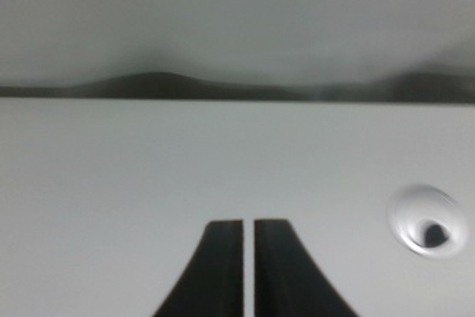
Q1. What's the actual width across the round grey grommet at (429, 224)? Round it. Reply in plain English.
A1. Measured across, the round grey grommet at (429, 224) comes to 0.06 m.

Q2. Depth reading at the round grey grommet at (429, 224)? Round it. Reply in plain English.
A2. The distance from the camera to the round grey grommet at (429, 224) is 0.50 m.

